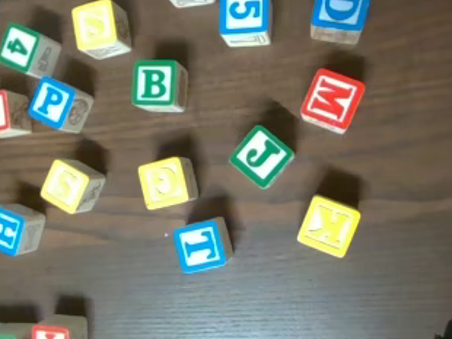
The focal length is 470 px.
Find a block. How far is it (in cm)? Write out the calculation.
Pixel: (331, 218)
Opposite edges: (305, 217), (352, 235)
Size in the image = sqrt((352 - 305)^2 + (235 - 217)^2) = 50 px
Actual size ≈ 3.0 cm
Distance = focal length * actual size / size in the image = 470 * 3.0 / 50 = 28.2 cm
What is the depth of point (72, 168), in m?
0.333
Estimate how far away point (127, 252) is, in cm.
35.7
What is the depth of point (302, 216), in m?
0.320
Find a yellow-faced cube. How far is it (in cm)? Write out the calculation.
Pixel: (73, 186)
Opposite edges: (61, 209), (83, 164)
Size in the image = sqrt((83 - 61)^2 + (209 - 164)^2) = 50 px
Actual size ≈ 3.5 cm
Distance = focal length * actual size / size in the image = 470 * 3.5 / 50 = 32.9 cm
